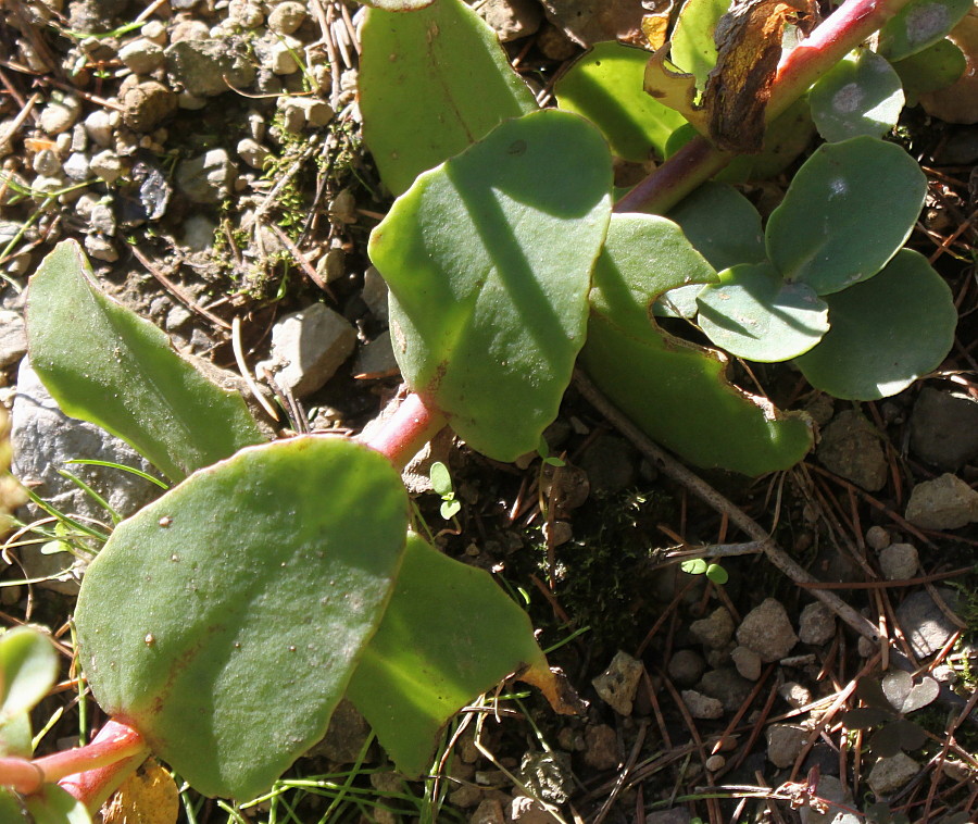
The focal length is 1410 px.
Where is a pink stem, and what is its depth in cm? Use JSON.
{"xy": [408, 431], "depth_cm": 25.2}
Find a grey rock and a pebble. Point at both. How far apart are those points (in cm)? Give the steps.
Grey rock: at (52, 453), depth: about 28.8 cm
Pebble: at (310, 348), depth: about 29.2 cm
Difference across the image: about 5.7 cm
Depth difference = 29.2 - 28.8 = 0.4 cm
Distance = sqrt(difference across the image^2 + depth difference^2) = sqrt(5.7^2 + 0.4^2) = 5.7 cm
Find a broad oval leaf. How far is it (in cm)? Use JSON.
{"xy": [245, 606], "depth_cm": 22.8}
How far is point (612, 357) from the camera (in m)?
0.265
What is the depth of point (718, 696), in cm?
26.2
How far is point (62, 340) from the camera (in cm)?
25.8
